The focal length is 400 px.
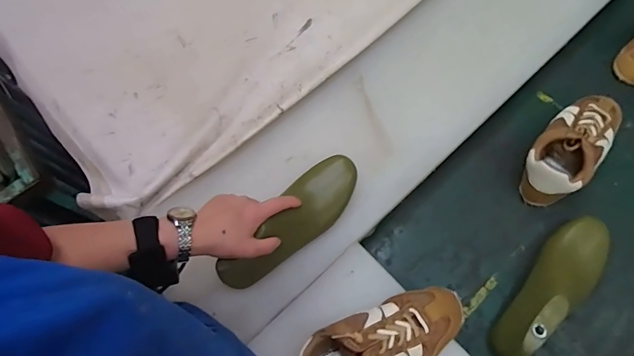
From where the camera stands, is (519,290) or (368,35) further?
(368,35)

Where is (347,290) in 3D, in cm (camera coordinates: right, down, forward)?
(4.2, 15.3, 54.1)

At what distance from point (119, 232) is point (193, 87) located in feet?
1.212

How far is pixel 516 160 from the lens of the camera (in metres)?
0.653

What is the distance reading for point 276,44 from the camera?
70.4 cm

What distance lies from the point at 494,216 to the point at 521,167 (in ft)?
0.313

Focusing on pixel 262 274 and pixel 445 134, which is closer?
pixel 262 274

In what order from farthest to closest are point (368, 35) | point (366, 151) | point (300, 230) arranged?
1. point (368, 35)
2. point (366, 151)
3. point (300, 230)

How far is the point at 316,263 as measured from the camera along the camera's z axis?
0.561 metres

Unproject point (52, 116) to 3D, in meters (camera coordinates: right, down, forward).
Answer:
(-0.451, -0.105, 0.679)

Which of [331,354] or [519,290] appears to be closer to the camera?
[331,354]

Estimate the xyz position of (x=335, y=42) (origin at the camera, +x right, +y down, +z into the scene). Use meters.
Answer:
(0.032, -0.238, 0.699)

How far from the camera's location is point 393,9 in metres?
0.712

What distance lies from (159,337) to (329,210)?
0.352m

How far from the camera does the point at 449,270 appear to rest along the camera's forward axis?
0.594 metres

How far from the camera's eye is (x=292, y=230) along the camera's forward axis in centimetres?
52.4

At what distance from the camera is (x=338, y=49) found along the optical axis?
69.3 centimetres

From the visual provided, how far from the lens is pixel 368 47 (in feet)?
2.240

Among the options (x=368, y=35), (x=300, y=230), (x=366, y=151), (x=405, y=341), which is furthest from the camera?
(x=368, y=35)

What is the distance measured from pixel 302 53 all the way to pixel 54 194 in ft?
1.610

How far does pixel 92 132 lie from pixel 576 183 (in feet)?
2.485

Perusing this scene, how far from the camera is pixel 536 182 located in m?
0.584

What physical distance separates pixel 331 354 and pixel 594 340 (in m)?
0.364
